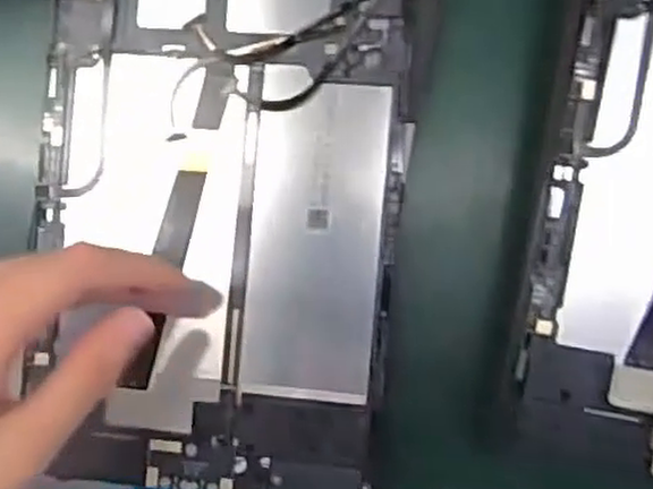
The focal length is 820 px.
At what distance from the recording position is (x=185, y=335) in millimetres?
343

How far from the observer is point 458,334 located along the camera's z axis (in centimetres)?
36.8

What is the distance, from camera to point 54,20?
1.113ft

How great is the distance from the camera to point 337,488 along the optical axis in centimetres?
34.3

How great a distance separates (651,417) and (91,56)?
270 mm

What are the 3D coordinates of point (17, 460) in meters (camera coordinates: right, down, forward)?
(-0.089, 0.063, 0.228)

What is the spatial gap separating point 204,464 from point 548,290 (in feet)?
0.51

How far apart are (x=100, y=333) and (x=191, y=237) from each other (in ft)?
0.35

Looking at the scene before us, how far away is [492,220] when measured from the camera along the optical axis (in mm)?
370

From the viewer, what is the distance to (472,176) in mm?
373

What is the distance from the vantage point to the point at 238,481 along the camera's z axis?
1.122 feet

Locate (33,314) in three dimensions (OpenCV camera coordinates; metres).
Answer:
(-0.083, 0.020, 0.224)

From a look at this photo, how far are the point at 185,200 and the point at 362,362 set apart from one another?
0.327 feet

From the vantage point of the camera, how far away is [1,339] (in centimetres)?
21.7

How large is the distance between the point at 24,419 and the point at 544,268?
0.21 metres

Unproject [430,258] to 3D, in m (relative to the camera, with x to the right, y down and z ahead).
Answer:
(0.044, 0.006, 0.375)

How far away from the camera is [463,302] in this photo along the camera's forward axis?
1.212 feet

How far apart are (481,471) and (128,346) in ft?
0.60
